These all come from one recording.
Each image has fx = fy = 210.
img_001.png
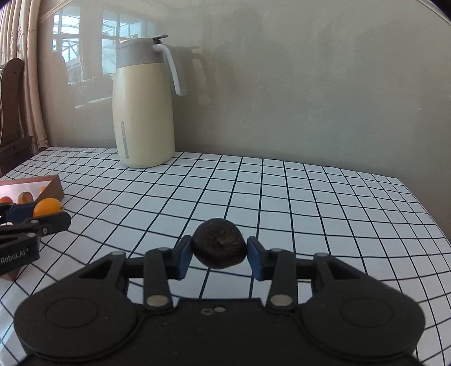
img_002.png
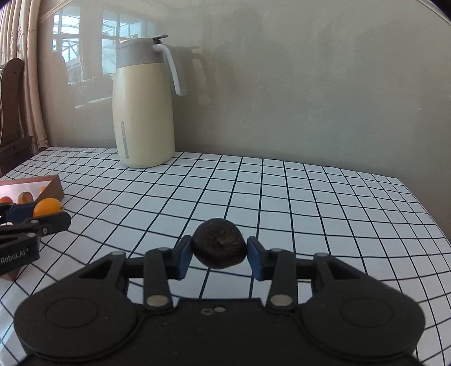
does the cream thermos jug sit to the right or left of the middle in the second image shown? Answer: left
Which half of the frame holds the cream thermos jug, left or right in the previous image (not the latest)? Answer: left
